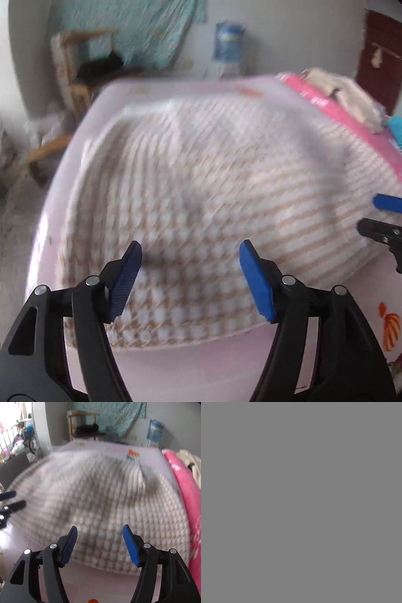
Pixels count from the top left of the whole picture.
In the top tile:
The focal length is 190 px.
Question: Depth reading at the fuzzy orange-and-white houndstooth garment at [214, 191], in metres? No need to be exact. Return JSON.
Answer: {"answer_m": 0.18}

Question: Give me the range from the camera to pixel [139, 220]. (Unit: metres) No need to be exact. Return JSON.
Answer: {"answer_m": 0.16}

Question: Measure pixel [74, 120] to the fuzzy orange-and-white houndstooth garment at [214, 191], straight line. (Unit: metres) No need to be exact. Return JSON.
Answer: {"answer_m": 1.50}

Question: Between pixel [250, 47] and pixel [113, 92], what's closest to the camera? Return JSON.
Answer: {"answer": "pixel [113, 92]"}

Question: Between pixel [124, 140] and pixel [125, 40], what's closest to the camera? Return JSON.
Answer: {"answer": "pixel [124, 140]"}

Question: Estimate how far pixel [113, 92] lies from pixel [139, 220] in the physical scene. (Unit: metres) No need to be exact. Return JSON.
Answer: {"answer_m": 0.46}

